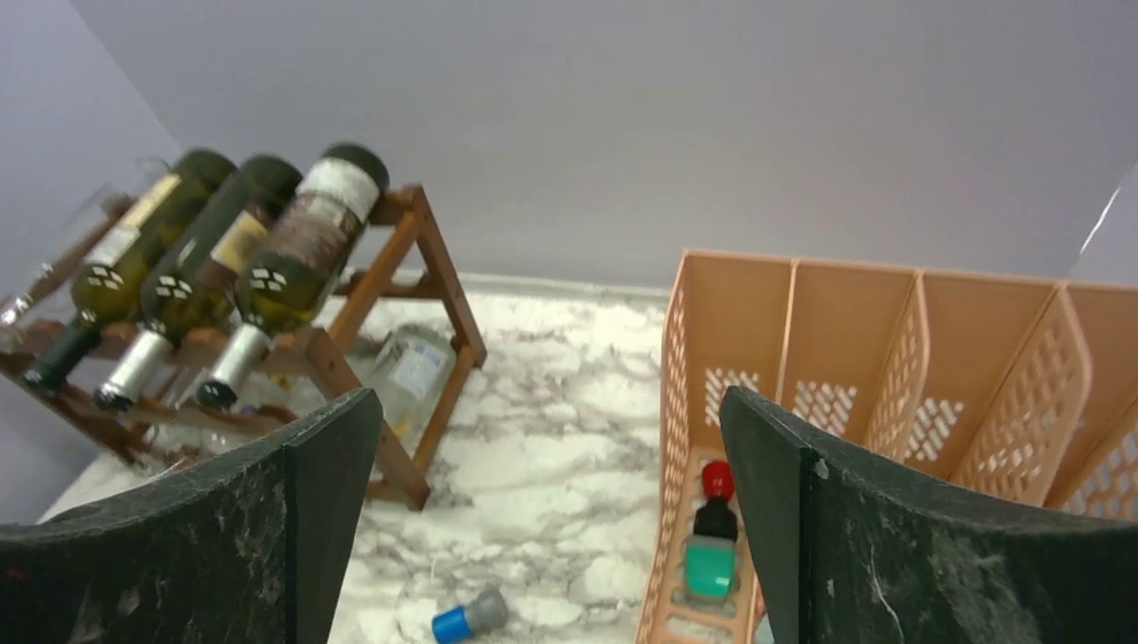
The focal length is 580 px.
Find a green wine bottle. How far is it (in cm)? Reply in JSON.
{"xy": [116, 267], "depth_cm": 54.0}
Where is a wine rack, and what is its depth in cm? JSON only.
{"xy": [306, 354], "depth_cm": 45.5}
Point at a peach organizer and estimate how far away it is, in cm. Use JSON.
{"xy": [961, 369], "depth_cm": 42.4}
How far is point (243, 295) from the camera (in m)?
0.491
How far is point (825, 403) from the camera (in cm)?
50.3
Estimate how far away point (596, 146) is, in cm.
69.4
